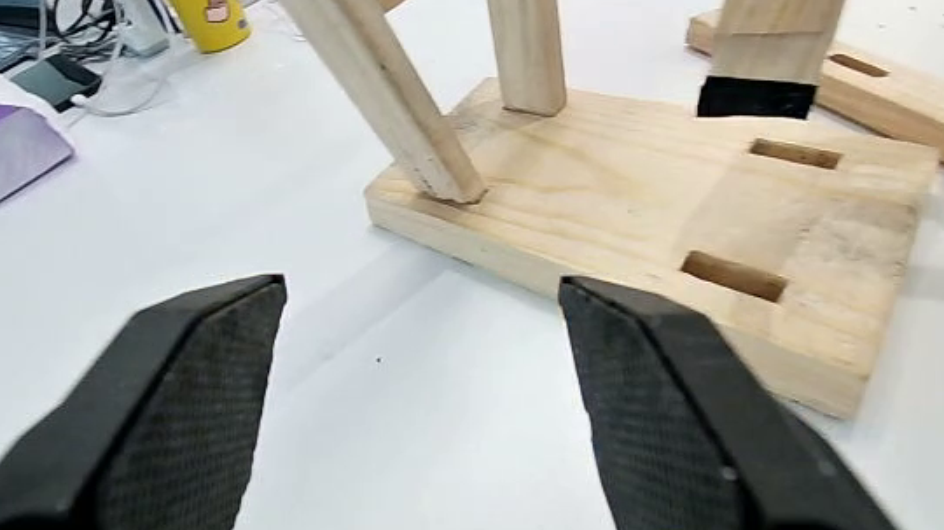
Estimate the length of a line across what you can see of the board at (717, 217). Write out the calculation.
True size ≈ 23.2 cm
Edges: (452, 111), (900, 290)
Size in pixels = √((900 − 452)² + (290 − 111)²) = 482 px
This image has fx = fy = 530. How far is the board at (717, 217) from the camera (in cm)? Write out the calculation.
Depth = focal length × true size / size in pixels = 530 × 23.2 / 482 = 25.5 cm
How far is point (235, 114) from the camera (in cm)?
47.7
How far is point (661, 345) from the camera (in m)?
0.067
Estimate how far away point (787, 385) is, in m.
0.186
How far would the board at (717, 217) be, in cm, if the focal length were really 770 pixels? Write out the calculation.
Depth = focal length × true size / size in pixels = 770 × 23.2 / 482 = 37.1 cm
